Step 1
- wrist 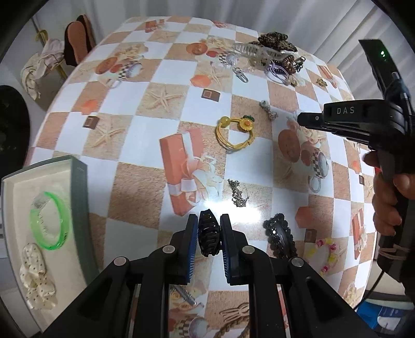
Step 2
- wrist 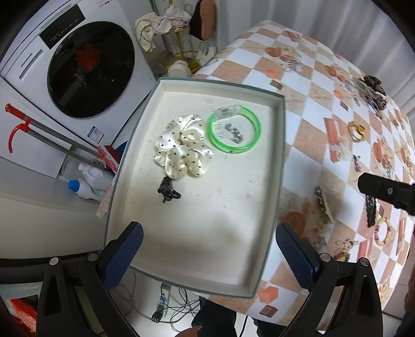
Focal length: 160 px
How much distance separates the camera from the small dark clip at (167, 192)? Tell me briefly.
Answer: 0.200 metres or so.
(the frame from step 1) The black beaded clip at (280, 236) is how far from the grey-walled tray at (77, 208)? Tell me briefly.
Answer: Around 0.233 metres.
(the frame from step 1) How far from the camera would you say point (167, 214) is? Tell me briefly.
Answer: Looks like 0.165 metres.
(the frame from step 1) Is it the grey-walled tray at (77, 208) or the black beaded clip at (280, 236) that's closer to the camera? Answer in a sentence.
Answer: The nearer one is the grey-walled tray.
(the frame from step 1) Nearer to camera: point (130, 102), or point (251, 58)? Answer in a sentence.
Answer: Point (130, 102) is closer.
